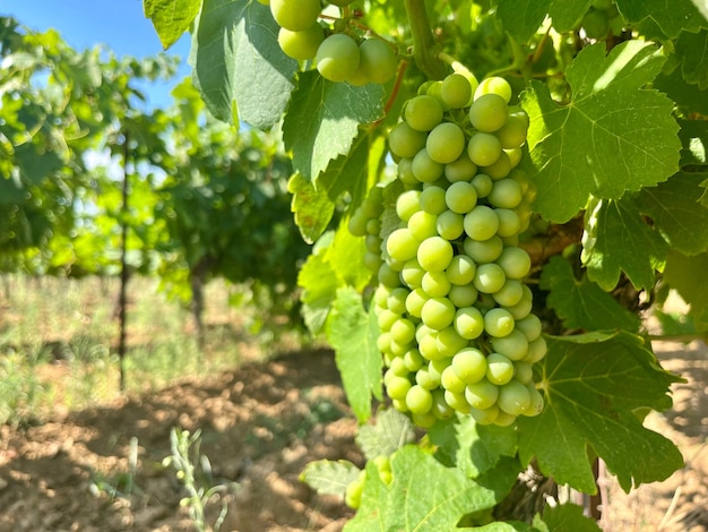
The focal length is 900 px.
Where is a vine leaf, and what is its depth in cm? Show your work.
Location: (602, 129)
Opposite edges: (545, 217), (654, 48)
Size in the image = √((654 − 545)² + (217 − 48)²) = 201 px
Physical size ≈ 9.1 cm
Depth = focal length × physical size ÷ size in the image = 900 × 9.1 ÷ 201 = 40.7 cm
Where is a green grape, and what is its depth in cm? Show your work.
Location: (337, 57)
Opposite edges: (333, 80), (342, 33)
Size in the image = √((342 − 333)² + (80 − 33)²) = 48 px
Physical size ≈ 2.0 cm
Depth = focal length × physical size ÷ size in the image = 900 × 2.0 ÷ 48 = 37.5 cm
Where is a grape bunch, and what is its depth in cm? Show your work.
Location: (458, 259)
Opposite edges: (455, 73), (462, 412)
Size in the image = √((462 − 455)² + (412 − 73)²) = 339 px
Physical size ≈ 15.0 cm
Depth = focal length × physical size ÷ size in the image = 900 × 15.0 ÷ 339 = 39.8 cm
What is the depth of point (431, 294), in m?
0.402
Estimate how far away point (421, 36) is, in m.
0.435
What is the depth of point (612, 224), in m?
0.456
